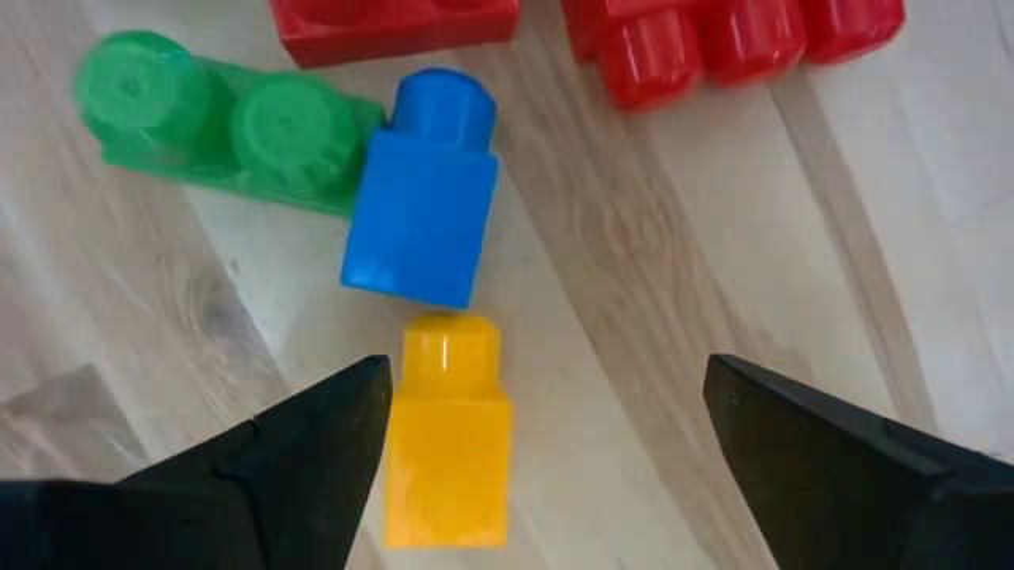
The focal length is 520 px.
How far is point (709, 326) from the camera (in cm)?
16.7
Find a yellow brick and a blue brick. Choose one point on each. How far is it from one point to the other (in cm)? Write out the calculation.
Yellow brick: at (449, 428), depth ≈ 12.5 cm
Blue brick: at (422, 189), depth ≈ 12.0 cm
Difference in the image plane ≈ 5.7 cm
Depth difference = 12.5 − 12.0 = 0.5 cm
Straight-line distance = √(difference in the image plane² + depth difference²) = √(5.7² + 0.5²) = 5.7 cm
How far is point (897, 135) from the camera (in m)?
0.174
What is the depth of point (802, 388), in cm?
8.9
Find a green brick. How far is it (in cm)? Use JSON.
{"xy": [222, 117], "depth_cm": 11.6}
